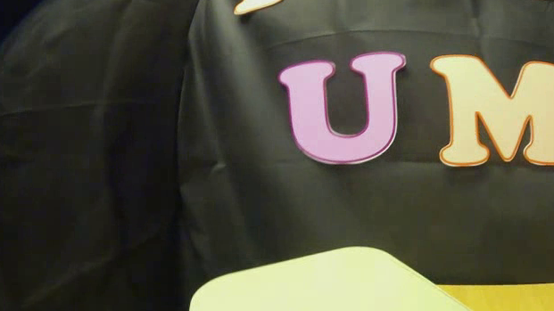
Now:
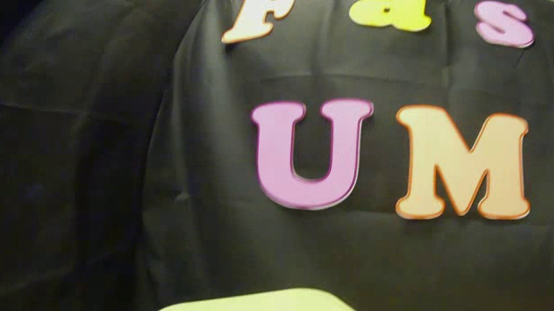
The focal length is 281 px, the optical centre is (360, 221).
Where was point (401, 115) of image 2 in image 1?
[436, 64]
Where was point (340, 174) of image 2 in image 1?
[379, 126]
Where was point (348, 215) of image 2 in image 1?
[391, 167]
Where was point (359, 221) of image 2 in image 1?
[403, 173]
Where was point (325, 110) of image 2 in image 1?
[355, 65]
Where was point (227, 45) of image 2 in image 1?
[242, 16]
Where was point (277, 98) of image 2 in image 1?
[303, 59]
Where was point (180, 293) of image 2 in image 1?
[227, 263]
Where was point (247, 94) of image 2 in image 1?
[272, 58]
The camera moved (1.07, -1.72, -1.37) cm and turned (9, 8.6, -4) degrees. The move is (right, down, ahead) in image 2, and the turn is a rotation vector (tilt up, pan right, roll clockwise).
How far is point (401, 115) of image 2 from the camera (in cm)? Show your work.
Match in image 1: (436, 64)
Lens distortion: too large to triangulate
Depth ≈ 57.3 cm
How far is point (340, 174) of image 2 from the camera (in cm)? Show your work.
Match in image 1: (379, 126)
Lens distortion: too large to triangulate
Depth ≈ 59.7 cm
